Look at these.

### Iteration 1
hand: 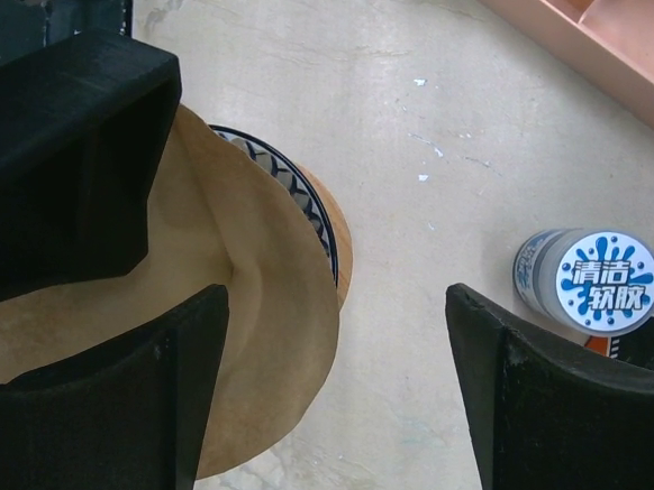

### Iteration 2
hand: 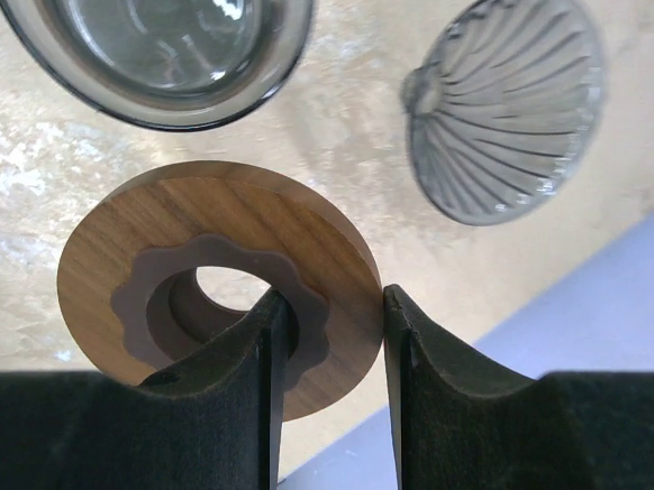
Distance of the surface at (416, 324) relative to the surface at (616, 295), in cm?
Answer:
It comes to 38 cm.
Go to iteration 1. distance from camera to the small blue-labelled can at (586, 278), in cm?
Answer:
Roughly 25 cm from the viewpoint.
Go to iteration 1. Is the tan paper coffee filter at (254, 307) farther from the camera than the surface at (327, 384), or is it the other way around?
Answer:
The surface at (327, 384) lies farther out.
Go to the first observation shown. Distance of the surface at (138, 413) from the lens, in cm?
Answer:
Around 8 cm.
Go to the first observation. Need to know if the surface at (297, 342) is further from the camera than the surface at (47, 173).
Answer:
yes
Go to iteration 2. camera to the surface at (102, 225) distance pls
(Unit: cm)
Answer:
About 12 cm from the camera.
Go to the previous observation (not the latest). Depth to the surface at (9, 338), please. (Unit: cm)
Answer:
That's 13 cm.
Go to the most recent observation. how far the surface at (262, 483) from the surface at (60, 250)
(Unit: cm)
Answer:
roughly 21 cm
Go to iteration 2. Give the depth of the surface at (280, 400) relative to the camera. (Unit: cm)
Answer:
The camera is 12 cm from the surface at (280, 400).
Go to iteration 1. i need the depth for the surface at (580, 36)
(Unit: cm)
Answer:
Roughly 28 cm from the viewpoint.
